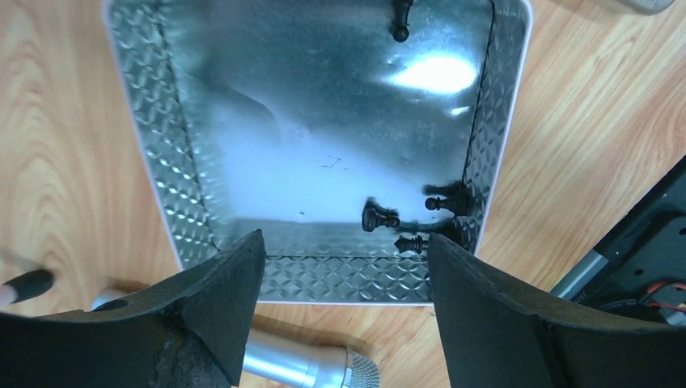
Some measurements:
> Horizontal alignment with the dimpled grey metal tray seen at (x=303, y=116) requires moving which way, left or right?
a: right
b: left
b
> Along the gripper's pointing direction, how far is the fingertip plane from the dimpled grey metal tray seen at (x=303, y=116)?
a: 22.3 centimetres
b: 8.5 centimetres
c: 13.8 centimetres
b
